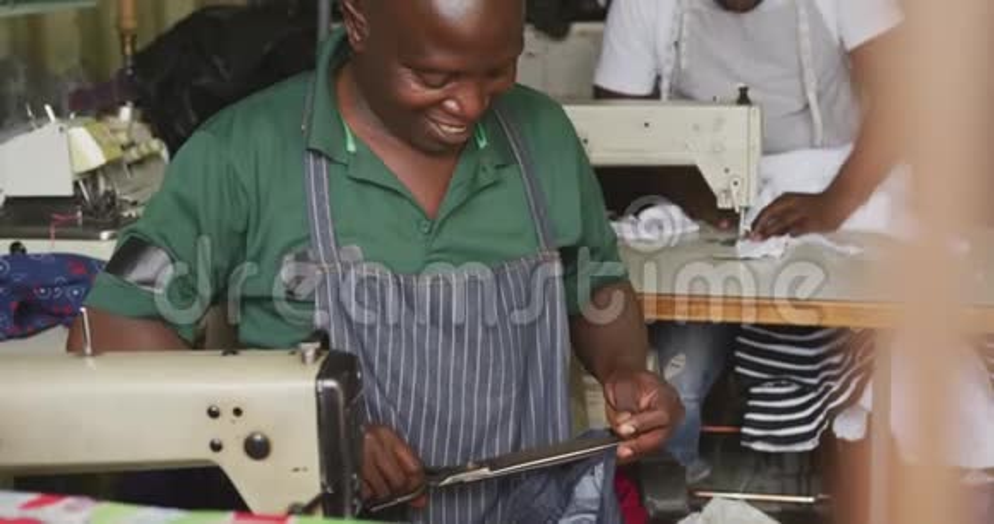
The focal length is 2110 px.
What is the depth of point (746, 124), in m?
3.211
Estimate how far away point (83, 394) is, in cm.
218.7
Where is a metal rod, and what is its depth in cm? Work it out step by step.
Position in the image: (763, 497)
Edge pixels: (691, 494), (830, 499)
Size in the image = sqrt((830 - 691)**2 + (499 - 494)**2) = 139 px
Actual size ~ 25.7 cm
Distance from the camera = focal length * actual size / size in the image = 2110 * 25.7 / 139 = 390.1 cm
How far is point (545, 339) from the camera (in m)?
2.703
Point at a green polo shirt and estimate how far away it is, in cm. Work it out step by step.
Position in the image: (371, 208)
Edge pixels: (124, 233), (597, 182)
Size in the image = sqrt((597 - 124)**2 + (233 - 182)**2) = 476 px
Actual size ~ 59.3 cm
Distance from the camera = focal length * actual size / size in the image = 2110 * 59.3 / 476 = 262.9 cm
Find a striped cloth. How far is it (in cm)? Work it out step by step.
Position in the image: (797, 382)
Edge pixels: (742, 427), (859, 333)
Size in the image = sqrt((859 - 742)**2 + (427 - 333)**2) = 150 px
Actual size ~ 25.3 cm
Distance from the camera = focal length * actual size / size in the image = 2110 * 25.3 / 150 = 355.9 cm
